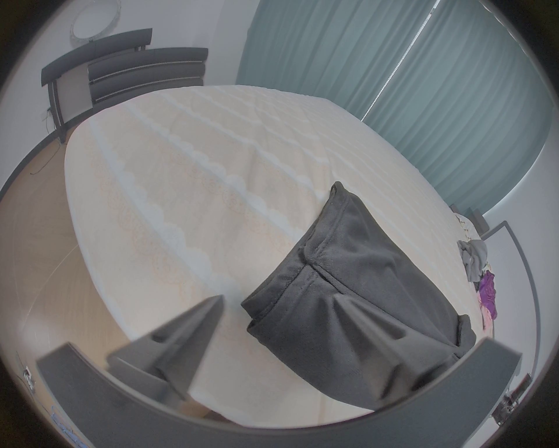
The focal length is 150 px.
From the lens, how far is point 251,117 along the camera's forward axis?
0.860 ft

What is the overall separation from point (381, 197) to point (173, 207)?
13.13 inches

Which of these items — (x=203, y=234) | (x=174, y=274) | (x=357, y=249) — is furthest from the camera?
(x=357, y=249)

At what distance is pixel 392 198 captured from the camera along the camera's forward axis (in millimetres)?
288

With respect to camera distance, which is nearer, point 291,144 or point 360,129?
point 291,144

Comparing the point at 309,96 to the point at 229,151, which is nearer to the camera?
the point at 229,151

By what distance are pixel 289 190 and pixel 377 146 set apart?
0.652 m

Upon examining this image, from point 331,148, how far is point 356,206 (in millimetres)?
180

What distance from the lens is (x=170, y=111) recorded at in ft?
0.623

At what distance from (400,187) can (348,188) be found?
28.4 centimetres

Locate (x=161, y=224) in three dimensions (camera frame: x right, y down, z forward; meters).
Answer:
(-0.092, 0.001, 0.100)

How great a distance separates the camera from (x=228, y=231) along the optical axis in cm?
11.9

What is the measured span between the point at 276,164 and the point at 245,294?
0.521ft

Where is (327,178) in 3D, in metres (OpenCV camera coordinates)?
(0.073, -0.070, 0.218)

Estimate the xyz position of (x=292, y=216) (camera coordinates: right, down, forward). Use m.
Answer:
(0.014, -0.008, 0.154)

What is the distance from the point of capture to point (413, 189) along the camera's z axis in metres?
0.435

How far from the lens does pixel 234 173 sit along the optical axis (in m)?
0.155

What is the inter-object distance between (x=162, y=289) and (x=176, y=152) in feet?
0.481

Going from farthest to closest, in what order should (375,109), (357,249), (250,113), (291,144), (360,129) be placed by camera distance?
(375,109) → (360,129) → (250,113) → (291,144) → (357,249)

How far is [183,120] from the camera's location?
0.185 meters

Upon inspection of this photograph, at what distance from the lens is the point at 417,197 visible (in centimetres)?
40.0

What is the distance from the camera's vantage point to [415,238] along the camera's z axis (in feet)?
0.794

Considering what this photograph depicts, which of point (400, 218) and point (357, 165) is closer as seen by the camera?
point (400, 218)
